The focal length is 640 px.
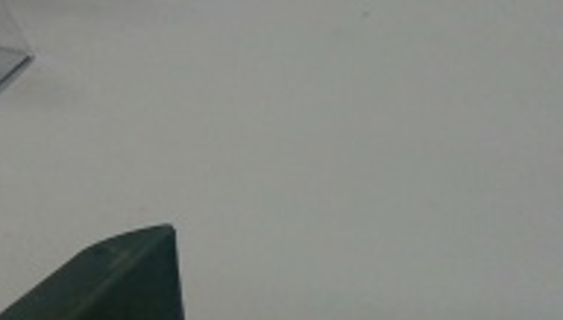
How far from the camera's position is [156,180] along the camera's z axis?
0.857ft

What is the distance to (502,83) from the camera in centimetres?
26.0

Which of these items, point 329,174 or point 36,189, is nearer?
point 329,174

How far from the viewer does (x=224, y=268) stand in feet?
0.737

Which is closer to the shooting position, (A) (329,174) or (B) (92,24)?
(A) (329,174)

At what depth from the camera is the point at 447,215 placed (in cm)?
21.9

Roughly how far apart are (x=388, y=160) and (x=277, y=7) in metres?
0.122

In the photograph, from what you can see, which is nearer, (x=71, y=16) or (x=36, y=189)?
(x=36, y=189)

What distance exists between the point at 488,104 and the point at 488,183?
0.043 metres

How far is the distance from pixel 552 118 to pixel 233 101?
13.5cm

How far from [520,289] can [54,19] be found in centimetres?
27.6

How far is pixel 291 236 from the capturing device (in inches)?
8.97

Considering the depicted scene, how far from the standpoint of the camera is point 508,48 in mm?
275

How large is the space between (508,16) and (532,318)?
0.161 metres

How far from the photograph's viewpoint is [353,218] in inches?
8.96

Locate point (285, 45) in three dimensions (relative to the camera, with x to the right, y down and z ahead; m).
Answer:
(0.004, -0.053, 0.307)

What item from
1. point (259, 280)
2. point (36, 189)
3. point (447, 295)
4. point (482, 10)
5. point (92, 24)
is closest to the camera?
point (447, 295)

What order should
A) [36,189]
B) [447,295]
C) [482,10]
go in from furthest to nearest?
[482,10] > [36,189] > [447,295]

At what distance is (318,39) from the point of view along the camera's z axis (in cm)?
30.6

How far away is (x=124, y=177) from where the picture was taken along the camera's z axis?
0.265 m

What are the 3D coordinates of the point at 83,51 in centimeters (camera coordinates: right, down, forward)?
(-9.1, -5.1, 33.3)

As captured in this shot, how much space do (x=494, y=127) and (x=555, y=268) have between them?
0.226 ft

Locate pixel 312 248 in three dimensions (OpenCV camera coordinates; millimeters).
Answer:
(11, 31, 222)
